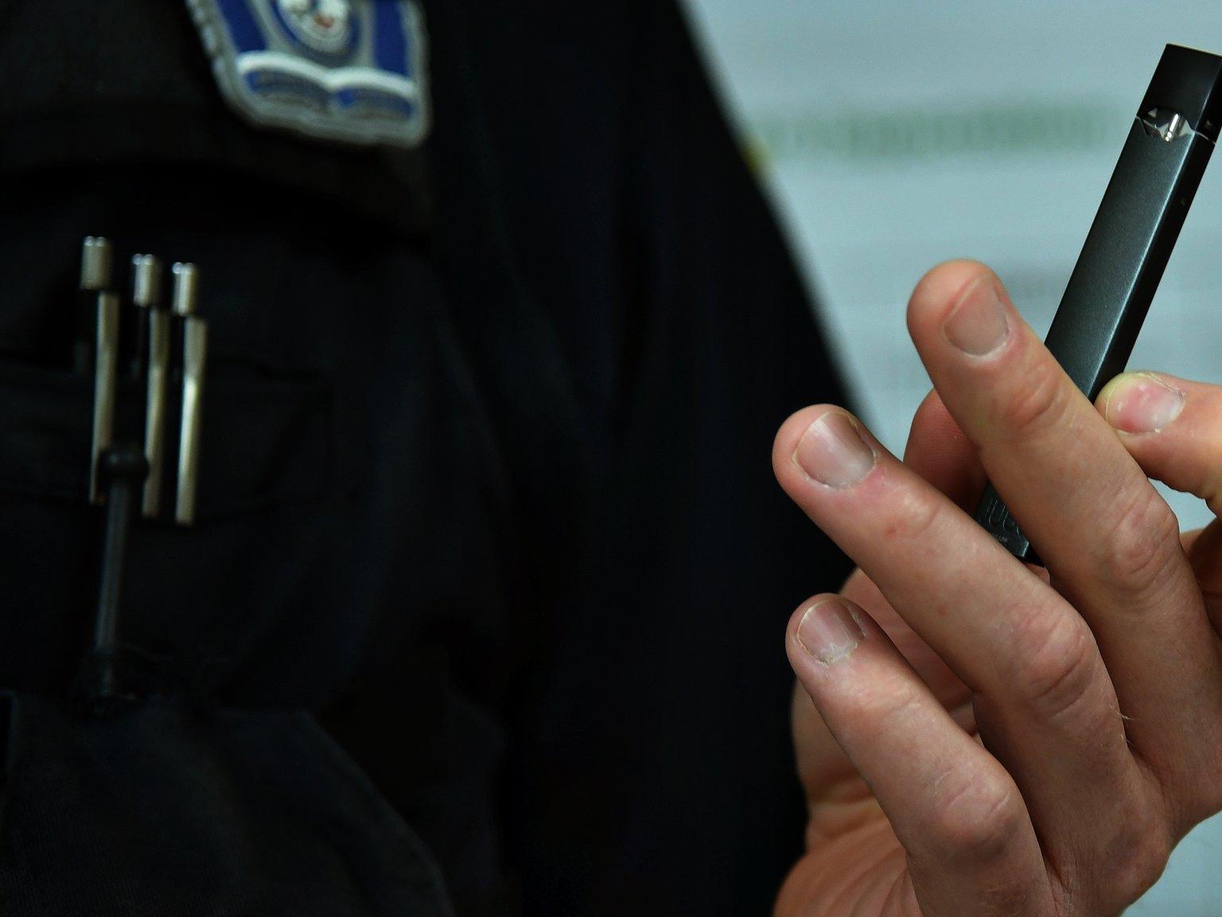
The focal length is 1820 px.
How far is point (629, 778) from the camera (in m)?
0.40
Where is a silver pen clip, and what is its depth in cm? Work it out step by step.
Pixel: (153, 379)
Edges: (150, 255), (157, 516)
Size in pixels = √((157 - 150)² + (516 - 255)²) = 261 px
Actual size ≈ 4.8 cm
Depth = focal length × actual size / size in pixels = 1820 × 4.8 / 261 = 33.5 cm
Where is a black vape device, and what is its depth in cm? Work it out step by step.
Pixel: (1131, 236)
Edges: (1004, 544), (1209, 54)
Size in pixels = √((1209 - 1004)² + (544 - 54)²) = 531 px
Actual size ≈ 8.3 cm
Depth = focal length × actual size / size in pixels = 1820 × 8.3 / 531 = 28.4 cm
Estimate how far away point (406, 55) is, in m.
0.38
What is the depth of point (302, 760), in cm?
33.3
